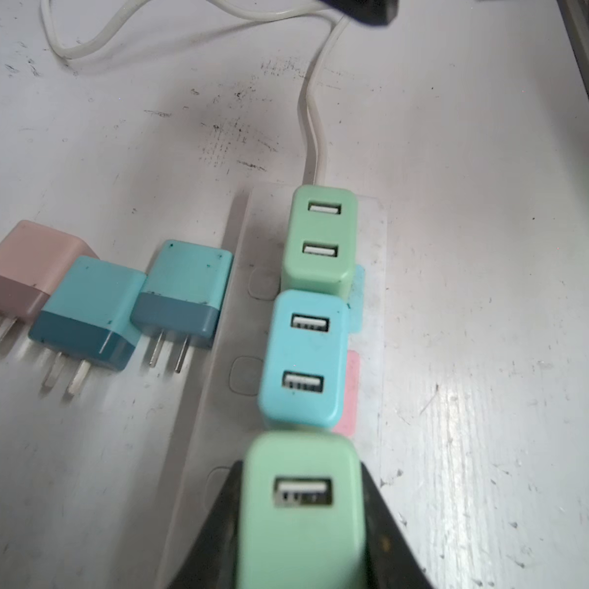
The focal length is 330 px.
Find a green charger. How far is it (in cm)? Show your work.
Location: (301, 518)
Edges: (240, 509), (363, 509)
Span in pixels = 363 - 240 = 123 px
Real span: about 2.5 cm
Depth = focal length * real span / span in pixels = 330 * 2.5 / 123 = 6.7 cm
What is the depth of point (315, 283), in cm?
11.4
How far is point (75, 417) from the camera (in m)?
0.164
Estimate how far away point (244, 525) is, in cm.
6.6
